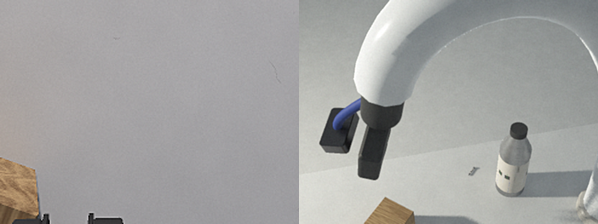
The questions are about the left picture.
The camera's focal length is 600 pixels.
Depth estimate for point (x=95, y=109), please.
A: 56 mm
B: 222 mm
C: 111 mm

B: 222 mm

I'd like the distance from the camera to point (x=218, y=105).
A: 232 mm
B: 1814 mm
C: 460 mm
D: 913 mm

A: 232 mm

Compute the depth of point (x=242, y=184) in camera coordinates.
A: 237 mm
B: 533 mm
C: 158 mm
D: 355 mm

A: 237 mm

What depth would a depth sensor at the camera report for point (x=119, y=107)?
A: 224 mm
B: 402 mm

A: 224 mm

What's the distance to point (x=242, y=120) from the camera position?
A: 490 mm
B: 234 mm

B: 234 mm

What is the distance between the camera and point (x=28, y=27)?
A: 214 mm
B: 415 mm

A: 214 mm

